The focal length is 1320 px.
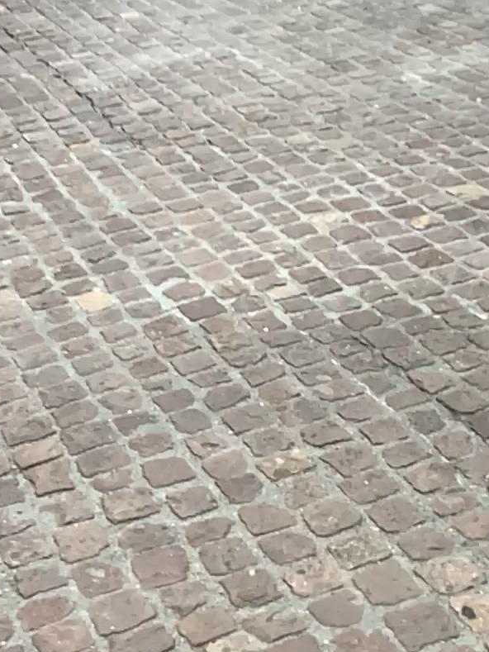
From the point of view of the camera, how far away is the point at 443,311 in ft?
10.4

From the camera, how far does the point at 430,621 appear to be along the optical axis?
219 centimetres

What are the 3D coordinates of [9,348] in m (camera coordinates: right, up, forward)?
(-0.57, -0.06, 3.22)

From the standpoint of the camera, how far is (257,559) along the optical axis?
2373 mm

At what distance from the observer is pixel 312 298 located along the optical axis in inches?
130

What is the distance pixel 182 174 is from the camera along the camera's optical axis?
4.17m

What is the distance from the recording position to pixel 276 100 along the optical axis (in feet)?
15.6

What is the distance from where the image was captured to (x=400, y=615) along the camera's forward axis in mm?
2204

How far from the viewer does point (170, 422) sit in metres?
2.83

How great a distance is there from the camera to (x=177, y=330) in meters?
3.21
